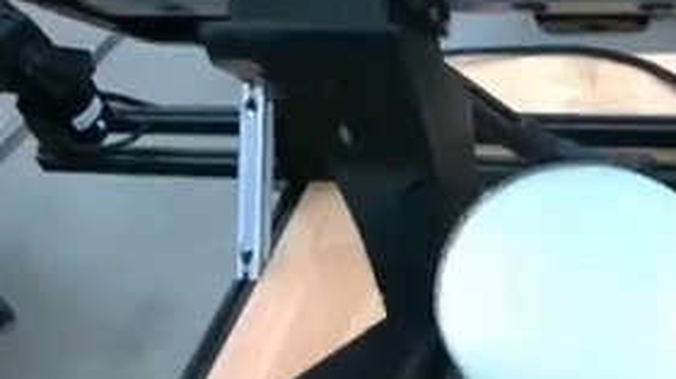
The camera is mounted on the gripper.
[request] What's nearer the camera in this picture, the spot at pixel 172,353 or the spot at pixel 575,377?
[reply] The spot at pixel 575,377.
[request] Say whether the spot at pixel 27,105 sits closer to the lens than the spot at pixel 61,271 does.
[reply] Yep.
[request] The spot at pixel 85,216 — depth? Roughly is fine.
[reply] 2.2m.
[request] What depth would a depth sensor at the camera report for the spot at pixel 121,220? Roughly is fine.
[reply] 2.2m.
